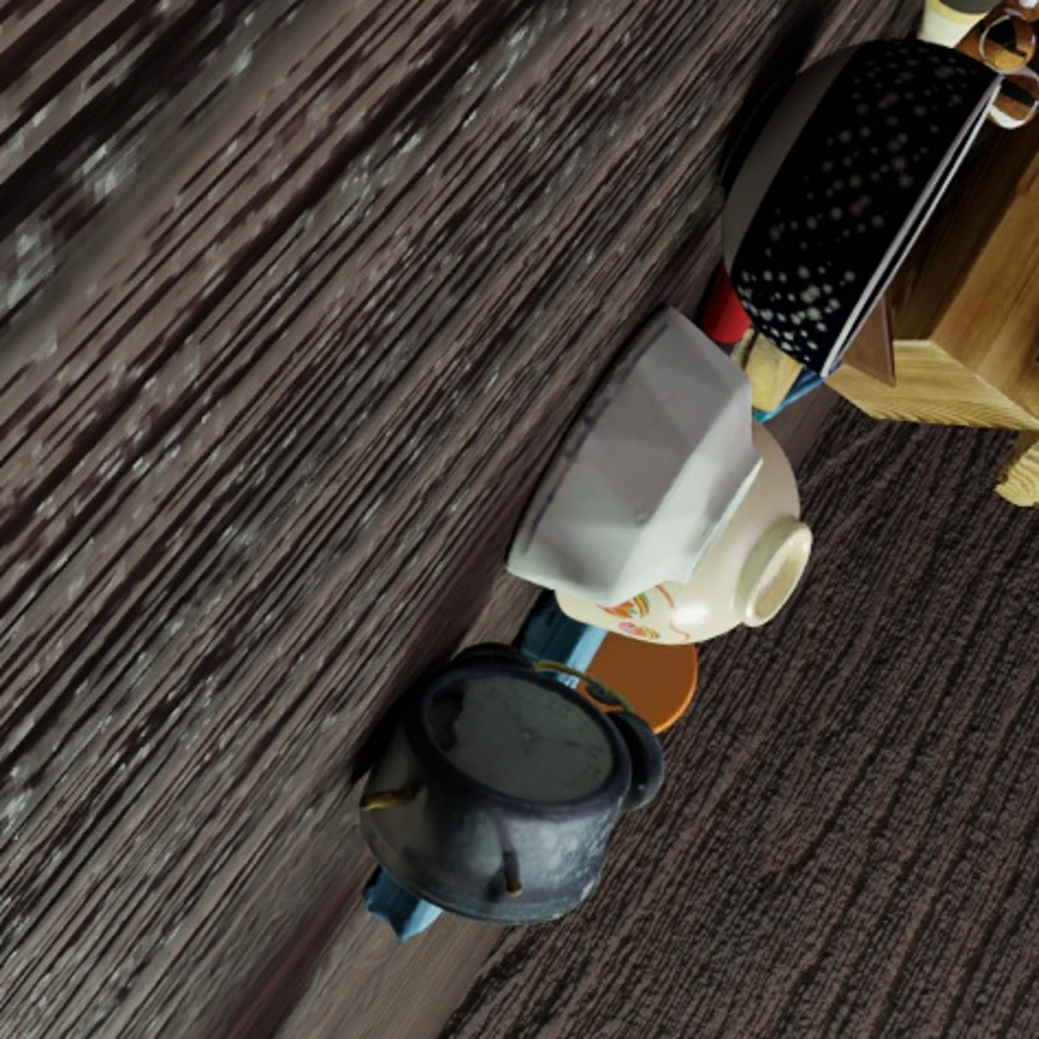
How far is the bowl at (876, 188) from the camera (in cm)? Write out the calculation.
Opposite edges: (923, 41), (750, 329)
Real size: about 11.6 cm
Size in pixels = sqrt((923 - 750)^2 + (329 - 41)^2) = 336 px
Focal length: about 2010 px
Distance from the camera = focal length * real size / size in pixels = 2010 * 11.6 / 336 = 69.4 cm
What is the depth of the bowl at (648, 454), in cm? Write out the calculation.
Opposite edges: (692, 321), (530, 583)
Real size: about 11.4 cm
Size in pixels = sqrt((692 - 530)^2 + (583 - 321)^2) = 308 px
Distance from the camera = focal length * real size / size in pixels = 2010 * 11.4 / 308 = 74.4 cm
